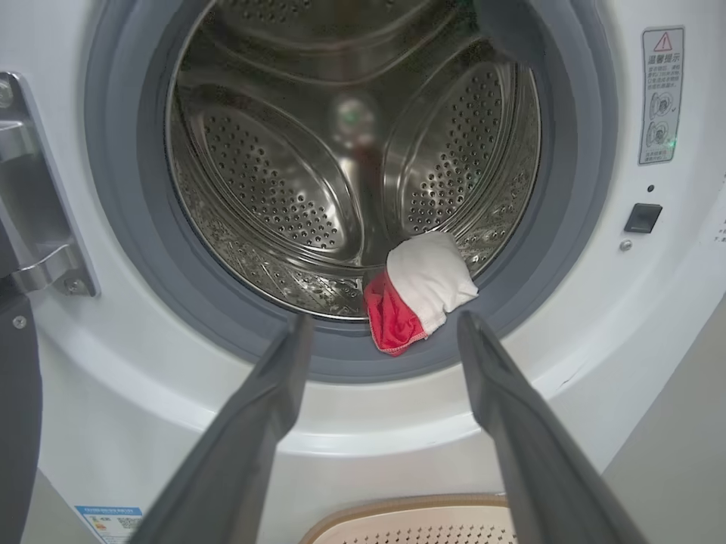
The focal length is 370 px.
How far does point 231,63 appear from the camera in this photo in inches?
17.59

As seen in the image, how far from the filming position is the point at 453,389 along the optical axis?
1.084 ft

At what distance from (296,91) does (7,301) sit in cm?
38.2

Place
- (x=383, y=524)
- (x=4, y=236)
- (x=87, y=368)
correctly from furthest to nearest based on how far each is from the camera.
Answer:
1. (x=383, y=524)
2. (x=87, y=368)
3. (x=4, y=236)

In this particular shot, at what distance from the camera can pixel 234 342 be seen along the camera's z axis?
286 millimetres

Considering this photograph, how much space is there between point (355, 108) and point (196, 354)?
0.364 metres

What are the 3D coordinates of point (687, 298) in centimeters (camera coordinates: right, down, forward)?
(25.2, 2.1, 26.5)

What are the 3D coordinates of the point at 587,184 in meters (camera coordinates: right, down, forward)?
(0.148, -0.057, 0.230)

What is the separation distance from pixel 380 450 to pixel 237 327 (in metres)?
0.177

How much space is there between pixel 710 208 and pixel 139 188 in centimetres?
36.7

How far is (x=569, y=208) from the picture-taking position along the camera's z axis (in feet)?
0.790

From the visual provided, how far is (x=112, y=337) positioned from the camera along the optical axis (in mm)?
274

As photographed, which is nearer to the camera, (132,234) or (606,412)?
(132,234)

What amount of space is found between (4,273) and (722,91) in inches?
16.52

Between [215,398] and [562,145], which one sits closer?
[562,145]

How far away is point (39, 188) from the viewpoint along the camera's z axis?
210 millimetres

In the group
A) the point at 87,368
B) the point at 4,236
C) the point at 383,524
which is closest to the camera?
the point at 4,236

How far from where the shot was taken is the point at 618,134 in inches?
8.54

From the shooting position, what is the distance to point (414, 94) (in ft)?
1.555

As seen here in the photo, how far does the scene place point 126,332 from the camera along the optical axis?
27.3 cm

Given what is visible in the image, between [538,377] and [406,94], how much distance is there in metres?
0.376

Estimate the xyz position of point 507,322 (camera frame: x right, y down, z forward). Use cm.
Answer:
(11.7, 4.1, 29.1)

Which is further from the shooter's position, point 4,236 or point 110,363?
point 110,363
